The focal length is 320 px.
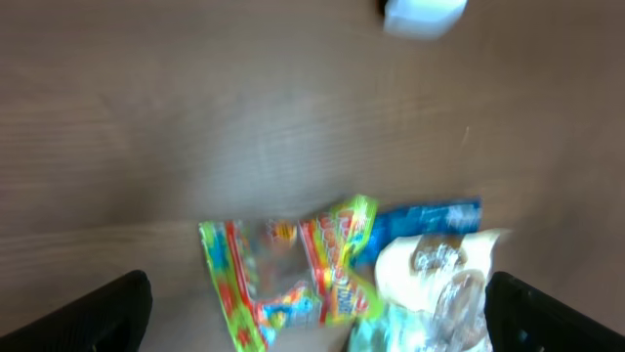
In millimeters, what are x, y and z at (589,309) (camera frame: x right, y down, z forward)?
(428, 206, 488)

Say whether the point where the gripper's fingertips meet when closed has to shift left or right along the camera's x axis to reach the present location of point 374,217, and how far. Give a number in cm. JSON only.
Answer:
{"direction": "right", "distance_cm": 6.7}

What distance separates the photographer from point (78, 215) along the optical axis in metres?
0.30

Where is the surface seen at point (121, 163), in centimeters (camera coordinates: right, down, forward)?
(-18.9, -1.3, 30.9)

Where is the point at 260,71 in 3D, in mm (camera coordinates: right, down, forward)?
(-60, -118, 354)

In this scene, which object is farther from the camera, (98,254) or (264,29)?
(264,29)

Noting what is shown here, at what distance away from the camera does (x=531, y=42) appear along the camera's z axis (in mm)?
479

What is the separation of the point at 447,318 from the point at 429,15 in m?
0.36

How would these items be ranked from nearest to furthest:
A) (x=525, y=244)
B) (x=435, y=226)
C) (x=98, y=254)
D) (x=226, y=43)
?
(x=98, y=254), (x=226, y=43), (x=435, y=226), (x=525, y=244)

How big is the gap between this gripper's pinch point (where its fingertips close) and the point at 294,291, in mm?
235

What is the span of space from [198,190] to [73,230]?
0.12 m

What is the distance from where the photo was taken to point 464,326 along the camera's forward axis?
376mm

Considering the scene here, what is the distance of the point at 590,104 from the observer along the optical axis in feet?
1.68

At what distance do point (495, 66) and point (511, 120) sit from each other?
0.08 meters

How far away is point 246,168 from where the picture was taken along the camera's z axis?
0.34 m

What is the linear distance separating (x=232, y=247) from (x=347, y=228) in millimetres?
118

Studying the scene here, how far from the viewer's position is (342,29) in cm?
38.7

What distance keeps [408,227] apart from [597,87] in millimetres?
437

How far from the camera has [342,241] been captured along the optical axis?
0.34 metres

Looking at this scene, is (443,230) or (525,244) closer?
(443,230)

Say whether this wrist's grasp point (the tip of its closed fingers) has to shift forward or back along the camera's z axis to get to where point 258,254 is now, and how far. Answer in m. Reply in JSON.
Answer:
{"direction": "forward", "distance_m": 0.214}

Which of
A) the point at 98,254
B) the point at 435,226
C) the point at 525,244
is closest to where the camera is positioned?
the point at 98,254

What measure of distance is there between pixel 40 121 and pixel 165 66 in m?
0.12

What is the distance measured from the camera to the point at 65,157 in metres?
0.30

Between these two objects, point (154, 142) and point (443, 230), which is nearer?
point (154, 142)

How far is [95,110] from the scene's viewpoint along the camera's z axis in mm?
305

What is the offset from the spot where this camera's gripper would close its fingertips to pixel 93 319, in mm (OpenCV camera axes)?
(-48, -2, -26)
